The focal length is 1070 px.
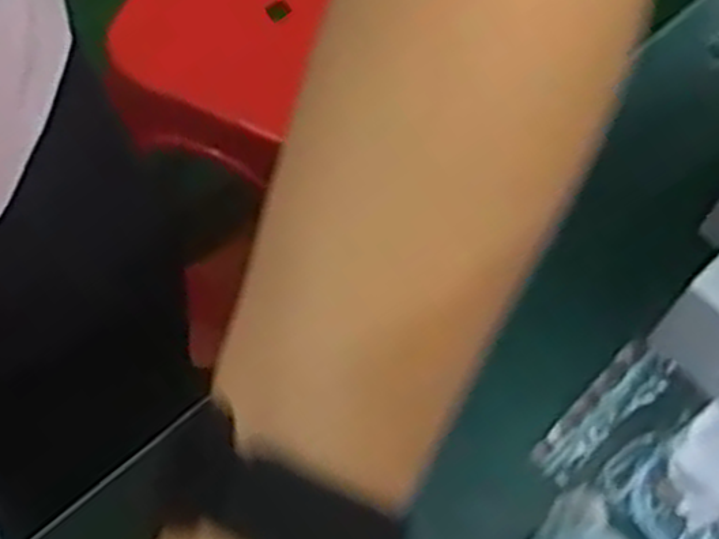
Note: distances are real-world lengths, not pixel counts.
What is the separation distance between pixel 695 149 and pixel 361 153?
603mm

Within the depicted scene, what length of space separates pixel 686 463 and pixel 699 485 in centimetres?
1.2

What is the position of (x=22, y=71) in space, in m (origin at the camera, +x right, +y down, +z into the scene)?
(-0.144, -0.084, 0.450)

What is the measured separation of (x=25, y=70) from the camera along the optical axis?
452 mm

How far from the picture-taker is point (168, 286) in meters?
0.71

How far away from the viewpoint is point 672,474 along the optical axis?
1.735ft

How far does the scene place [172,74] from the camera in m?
0.99

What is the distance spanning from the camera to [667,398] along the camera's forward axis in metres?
0.56

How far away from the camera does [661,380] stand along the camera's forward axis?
0.56 metres

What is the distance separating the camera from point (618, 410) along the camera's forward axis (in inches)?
21.66

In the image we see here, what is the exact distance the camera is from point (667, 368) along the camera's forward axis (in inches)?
22.00

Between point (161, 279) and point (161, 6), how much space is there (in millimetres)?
389

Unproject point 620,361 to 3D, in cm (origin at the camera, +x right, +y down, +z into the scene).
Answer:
(13.3, 4.8, 55.9)

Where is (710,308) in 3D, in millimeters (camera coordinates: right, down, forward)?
(161, 19, 508)

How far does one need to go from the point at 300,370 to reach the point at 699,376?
1.107ft

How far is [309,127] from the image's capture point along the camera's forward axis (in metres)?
0.28

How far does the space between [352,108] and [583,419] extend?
323mm
